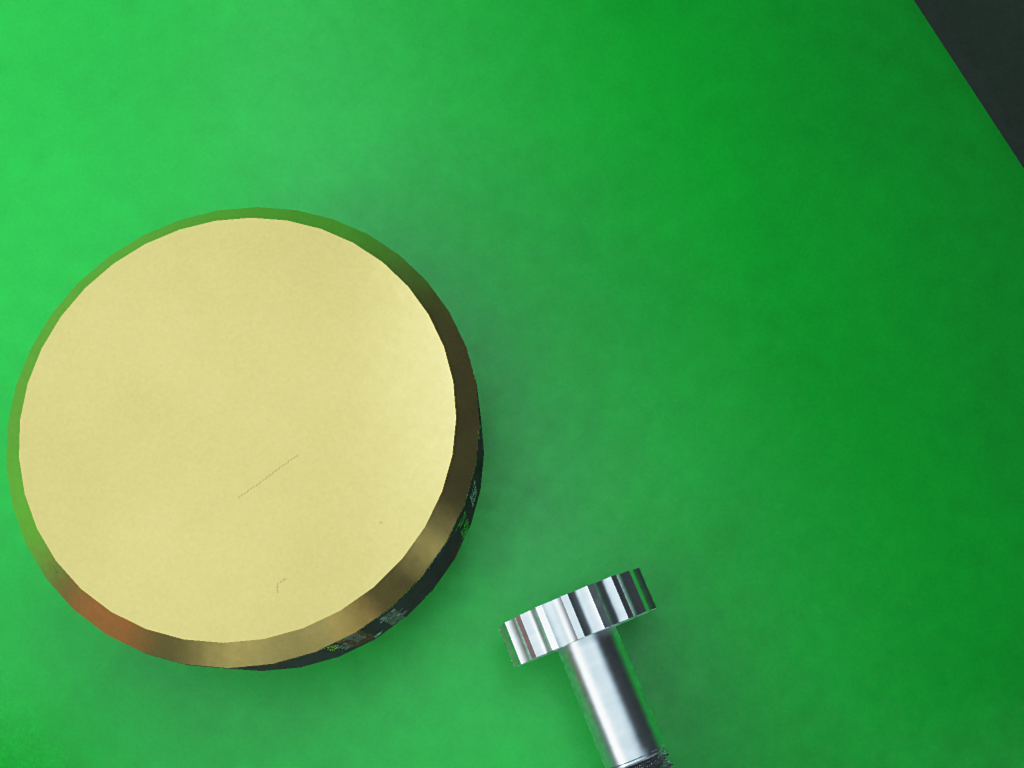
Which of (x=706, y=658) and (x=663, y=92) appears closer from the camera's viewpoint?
(x=706, y=658)

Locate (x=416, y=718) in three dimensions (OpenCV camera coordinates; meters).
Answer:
(-0.019, 0.065, 0.213)

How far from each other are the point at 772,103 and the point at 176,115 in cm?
13.5

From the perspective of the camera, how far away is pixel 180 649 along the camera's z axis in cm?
18.4

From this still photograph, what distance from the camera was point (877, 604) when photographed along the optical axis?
8.60 inches

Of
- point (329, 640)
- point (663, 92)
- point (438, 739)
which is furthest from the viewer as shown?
point (663, 92)

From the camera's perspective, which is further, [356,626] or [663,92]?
[663,92]

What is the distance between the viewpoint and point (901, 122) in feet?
0.81

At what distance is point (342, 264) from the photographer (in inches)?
7.91

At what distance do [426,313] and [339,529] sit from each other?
0.137ft

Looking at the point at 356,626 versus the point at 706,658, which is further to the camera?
the point at 706,658

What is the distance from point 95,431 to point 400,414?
0.05 metres

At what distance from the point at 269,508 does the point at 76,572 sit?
0.03 meters

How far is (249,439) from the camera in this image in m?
0.19

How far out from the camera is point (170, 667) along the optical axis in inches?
8.49

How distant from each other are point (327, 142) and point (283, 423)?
0.08 meters

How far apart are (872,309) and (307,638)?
0.14 metres

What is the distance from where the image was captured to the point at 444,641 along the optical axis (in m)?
0.22

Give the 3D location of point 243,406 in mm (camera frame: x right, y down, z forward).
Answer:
(-48, 4, 194)

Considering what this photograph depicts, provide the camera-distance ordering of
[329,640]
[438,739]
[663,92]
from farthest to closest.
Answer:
[663,92]
[438,739]
[329,640]

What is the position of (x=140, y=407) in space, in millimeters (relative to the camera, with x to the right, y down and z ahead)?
(-66, 4, 194)

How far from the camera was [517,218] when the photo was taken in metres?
0.24

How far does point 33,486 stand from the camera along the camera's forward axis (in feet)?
0.62
